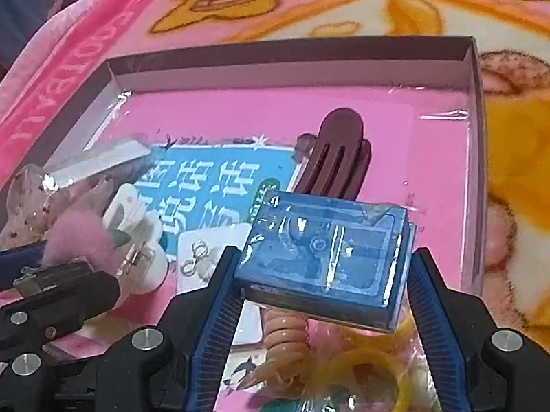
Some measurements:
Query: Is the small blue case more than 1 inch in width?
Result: Yes.
